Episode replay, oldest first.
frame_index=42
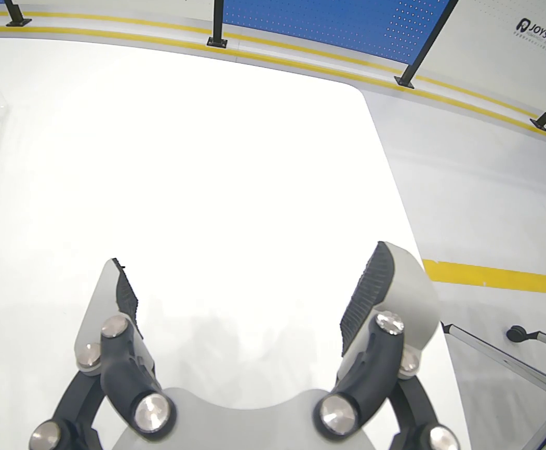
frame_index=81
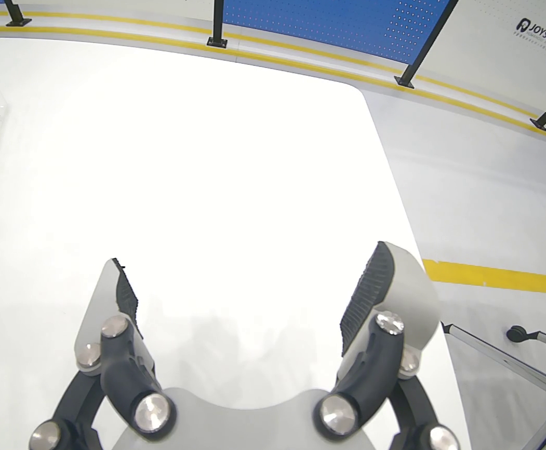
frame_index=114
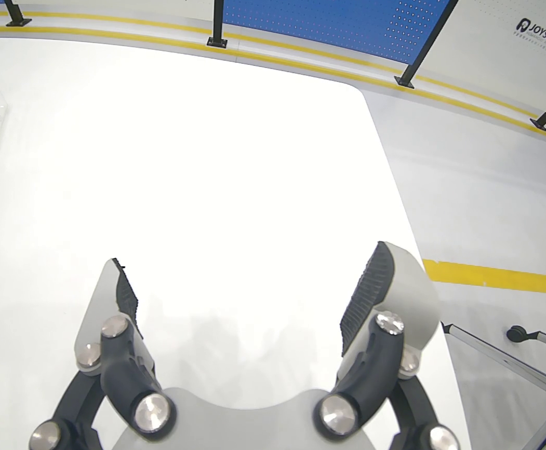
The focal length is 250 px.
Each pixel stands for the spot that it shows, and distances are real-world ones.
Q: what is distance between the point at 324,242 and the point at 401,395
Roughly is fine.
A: distance from the point at 324,242 to the point at 401,395 is roughly 0.17 metres
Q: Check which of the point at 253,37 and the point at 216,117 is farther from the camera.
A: Looking at the point at 253,37 and the point at 216,117, the one further back is the point at 253,37.
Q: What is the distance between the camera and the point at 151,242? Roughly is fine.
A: The scene depth at the point at 151,242 is 0.21 metres.
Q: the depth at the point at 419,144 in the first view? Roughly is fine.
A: From the lens, the point at 419,144 in the first view is about 1.59 metres away.
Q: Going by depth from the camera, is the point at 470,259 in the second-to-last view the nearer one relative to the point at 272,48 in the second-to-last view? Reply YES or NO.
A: YES
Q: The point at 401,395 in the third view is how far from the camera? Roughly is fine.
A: The range from the camera to the point at 401,395 in the third view is 0.08 metres.
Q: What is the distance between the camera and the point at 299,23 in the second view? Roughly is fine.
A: Relative to the camera, the point at 299,23 in the second view sits at a depth of 1.49 metres.
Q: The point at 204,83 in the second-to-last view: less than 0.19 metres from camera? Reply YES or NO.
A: NO
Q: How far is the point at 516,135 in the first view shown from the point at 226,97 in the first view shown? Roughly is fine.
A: The point at 516,135 in the first view shown and the point at 226,97 in the first view shown sit about 2.61 metres from each other.
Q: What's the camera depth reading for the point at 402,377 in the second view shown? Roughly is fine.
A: The estimated depth of the point at 402,377 in the second view shown from the camera is 0.08 metres.
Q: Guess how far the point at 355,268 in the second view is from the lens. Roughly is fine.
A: Relative to the camera, the point at 355,268 in the second view sits at a depth of 0.23 metres.
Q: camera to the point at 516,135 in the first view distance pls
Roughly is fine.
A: The point at 516,135 in the first view lies at roughly 1.95 metres from the camera.
